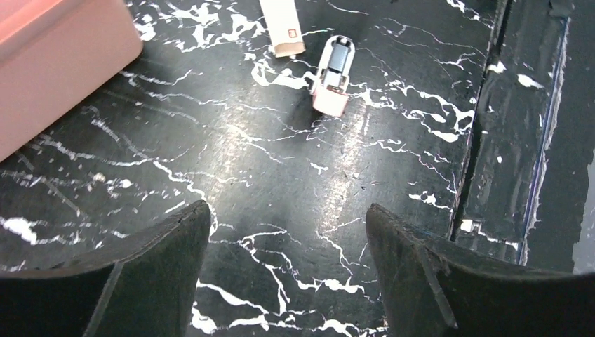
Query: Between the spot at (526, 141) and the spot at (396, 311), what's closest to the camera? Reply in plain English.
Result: Should be the spot at (396, 311).
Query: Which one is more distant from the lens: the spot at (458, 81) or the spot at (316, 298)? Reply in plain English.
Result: The spot at (458, 81) sits farther back.
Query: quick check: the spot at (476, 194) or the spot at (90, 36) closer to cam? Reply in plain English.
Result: It looks like the spot at (90, 36) is nearer.
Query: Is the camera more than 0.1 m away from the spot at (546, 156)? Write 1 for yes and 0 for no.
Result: 1
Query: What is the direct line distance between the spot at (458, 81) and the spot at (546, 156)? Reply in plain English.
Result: It's about 0.115 m.
